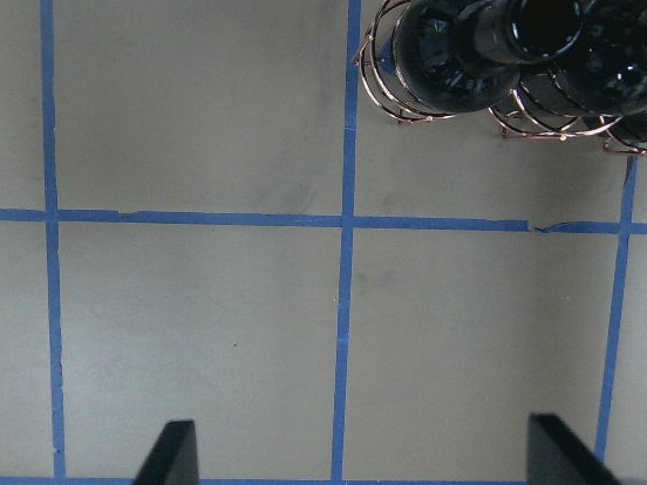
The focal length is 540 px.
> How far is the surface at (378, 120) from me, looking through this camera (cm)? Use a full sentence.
From the lens, the surface at (378, 120) is about 44.0 centimeters away.
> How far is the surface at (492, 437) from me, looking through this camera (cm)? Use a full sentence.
From the lens, the surface at (492, 437) is about 49.0 centimeters away.
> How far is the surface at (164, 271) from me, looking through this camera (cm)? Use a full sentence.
From the lens, the surface at (164, 271) is about 45.6 centimeters away.
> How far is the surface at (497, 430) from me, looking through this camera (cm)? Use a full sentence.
From the lens, the surface at (497, 430) is about 48.9 centimeters away.
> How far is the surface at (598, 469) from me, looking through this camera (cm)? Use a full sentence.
From the lens, the surface at (598, 469) is about 11.6 centimeters away.
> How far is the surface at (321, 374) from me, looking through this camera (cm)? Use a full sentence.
From the lens, the surface at (321, 374) is about 47.5 centimeters away.
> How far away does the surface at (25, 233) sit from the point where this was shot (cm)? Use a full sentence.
The z-distance from the camera to the surface at (25, 233) is 44.8 centimeters.
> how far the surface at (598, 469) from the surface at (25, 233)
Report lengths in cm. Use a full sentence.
The actual distance between the surface at (598, 469) and the surface at (25, 233) is close to 45.5 centimeters.
